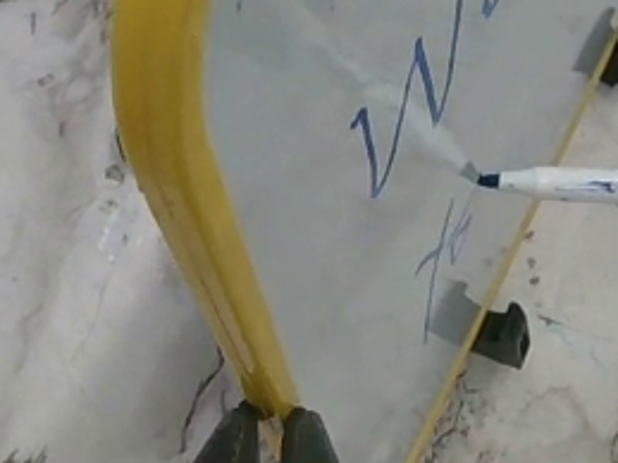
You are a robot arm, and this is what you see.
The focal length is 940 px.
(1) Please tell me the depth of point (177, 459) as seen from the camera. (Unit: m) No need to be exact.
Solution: 0.32
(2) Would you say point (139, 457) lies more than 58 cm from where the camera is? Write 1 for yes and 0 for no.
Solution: 0
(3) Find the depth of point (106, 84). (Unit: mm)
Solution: 354
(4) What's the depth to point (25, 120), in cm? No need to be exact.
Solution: 34
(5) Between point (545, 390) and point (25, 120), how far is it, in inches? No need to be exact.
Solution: 9
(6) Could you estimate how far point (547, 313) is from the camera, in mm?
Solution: 376
